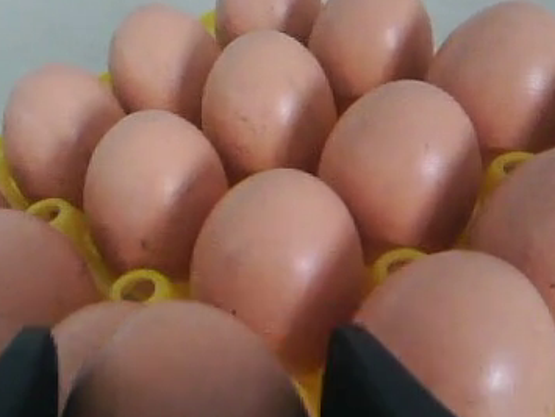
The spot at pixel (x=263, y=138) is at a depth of 23 cm.
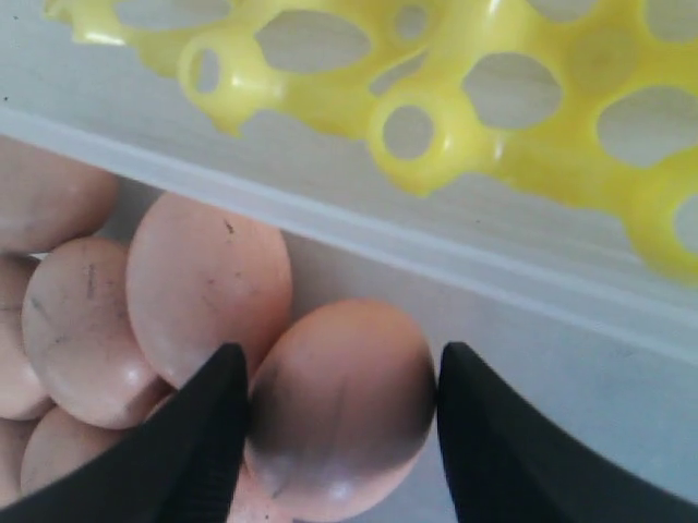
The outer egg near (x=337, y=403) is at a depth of 11 cm.
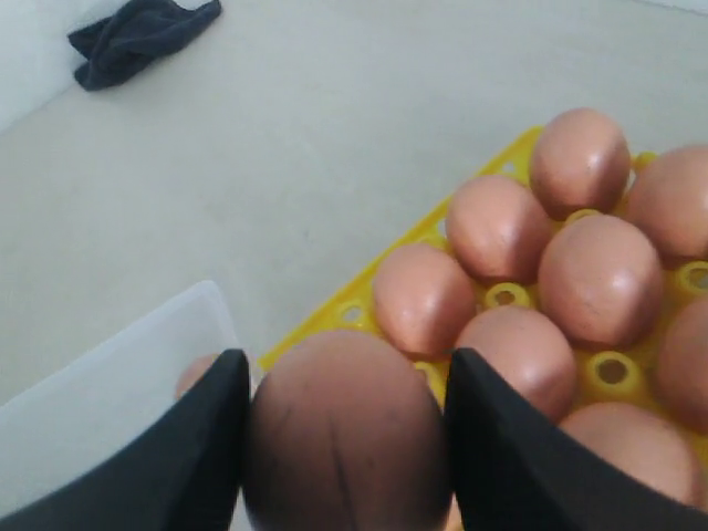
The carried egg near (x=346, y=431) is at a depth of 9 cm.
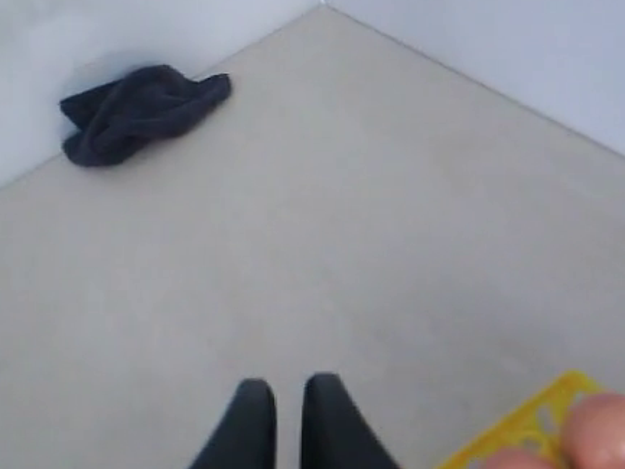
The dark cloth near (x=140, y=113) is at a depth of 80 cm.
